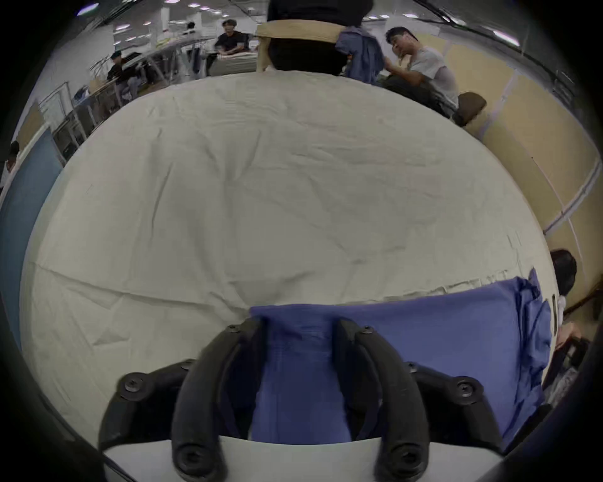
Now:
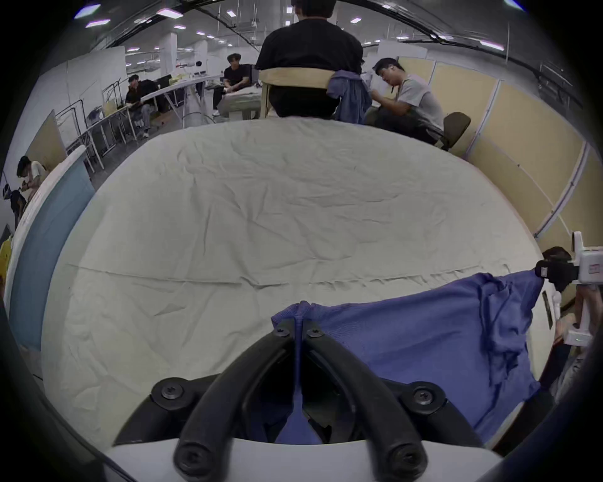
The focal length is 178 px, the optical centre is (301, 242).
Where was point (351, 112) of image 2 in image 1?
[363, 72]
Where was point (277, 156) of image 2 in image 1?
[275, 99]
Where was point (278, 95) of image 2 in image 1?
[278, 49]
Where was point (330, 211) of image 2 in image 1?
[361, 167]
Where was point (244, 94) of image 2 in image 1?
[239, 56]
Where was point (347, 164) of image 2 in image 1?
[369, 116]
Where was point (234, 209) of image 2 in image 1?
[205, 161]
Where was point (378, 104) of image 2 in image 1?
[387, 73]
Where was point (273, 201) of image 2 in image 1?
[269, 148]
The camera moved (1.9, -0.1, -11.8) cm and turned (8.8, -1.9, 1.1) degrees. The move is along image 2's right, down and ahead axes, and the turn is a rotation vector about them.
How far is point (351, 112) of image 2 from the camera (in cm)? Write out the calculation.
Same point in image 1: (363, 72)
Lens distortion: too large to triangulate
Estimated depth ~ 70.3 cm
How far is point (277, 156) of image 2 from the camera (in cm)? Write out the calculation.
Same point in image 1: (275, 99)
Lens distortion: too large to triangulate
Estimated depth ~ 40.7 cm
